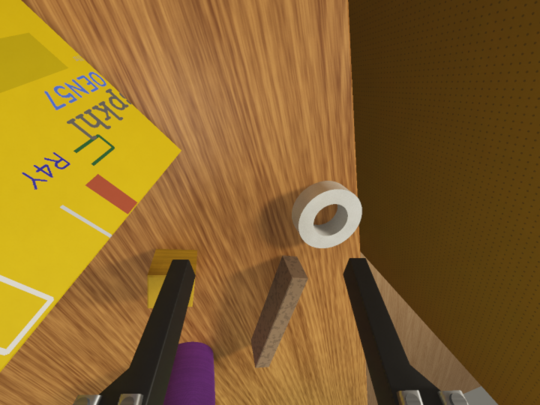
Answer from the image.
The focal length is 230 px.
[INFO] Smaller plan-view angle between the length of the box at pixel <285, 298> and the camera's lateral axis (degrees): 74
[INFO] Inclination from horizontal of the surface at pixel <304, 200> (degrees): 89
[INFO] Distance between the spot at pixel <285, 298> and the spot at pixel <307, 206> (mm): 88
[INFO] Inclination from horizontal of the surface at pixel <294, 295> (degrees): 0
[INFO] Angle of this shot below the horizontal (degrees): 60
